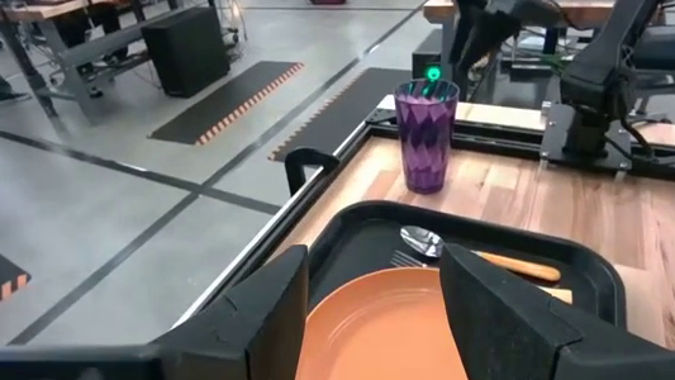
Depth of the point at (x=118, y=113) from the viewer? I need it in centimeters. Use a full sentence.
In camera coordinates, the point at (x=118, y=113) has a depth of 330.1 cm.
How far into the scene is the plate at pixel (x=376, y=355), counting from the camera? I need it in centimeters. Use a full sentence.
The range from the camera to the plate at pixel (x=376, y=355) is 41.9 cm.
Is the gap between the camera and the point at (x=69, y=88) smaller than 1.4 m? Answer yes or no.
No.
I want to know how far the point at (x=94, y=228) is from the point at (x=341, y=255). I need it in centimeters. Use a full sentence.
Between the point at (x=94, y=228) and the point at (x=341, y=255), the distance is 200.5 cm.
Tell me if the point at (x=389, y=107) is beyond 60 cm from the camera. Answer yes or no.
Yes.
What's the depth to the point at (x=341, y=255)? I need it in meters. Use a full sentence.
The z-distance from the camera to the point at (x=341, y=255) is 0.551 m.
